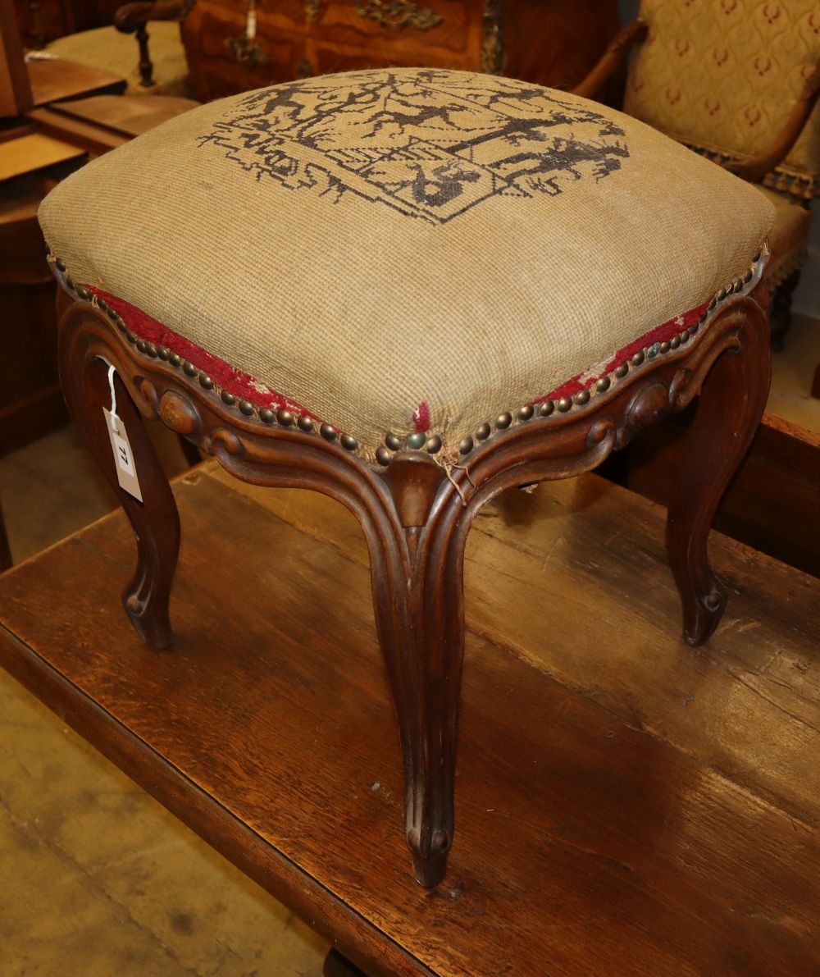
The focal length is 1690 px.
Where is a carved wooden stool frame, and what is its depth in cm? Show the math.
Location: (425, 495)
Endpoints: (123, 505), (728, 481)
Apparent size = sqrt((728 - 123)^2 + (505 - 481)^2) = 605 px
True size: about 47.9 cm
Depth = focal length * true size / apparent size = 1690 * 47.9 / 605 = 133.8 cm
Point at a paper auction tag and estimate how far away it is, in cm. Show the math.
Location: (122, 455)
Endpoints: (104, 408), (138, 501)
Apparent size = sqrt((138 - 104)^2 + (501 - 408)^2) = 99 px
True size: about 9.0 cm
Depth = focal length * true size / apparent size = 1690 * 9.0 / 99 = 153.6 cm
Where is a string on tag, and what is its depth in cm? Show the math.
Location: (112, 395)
Endpoints: (111, 363), (114, 430)
Apparent size = sqrt((114 - 111)^2 + (430 - 363)^2) = 67 px
True size: about 5.7 cm
Depth = focal length * true size / apparent size = 1690 * 5.7 / 67 = 143.8 cm
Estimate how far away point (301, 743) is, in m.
1.582
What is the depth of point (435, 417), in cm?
119.1
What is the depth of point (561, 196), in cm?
130.4
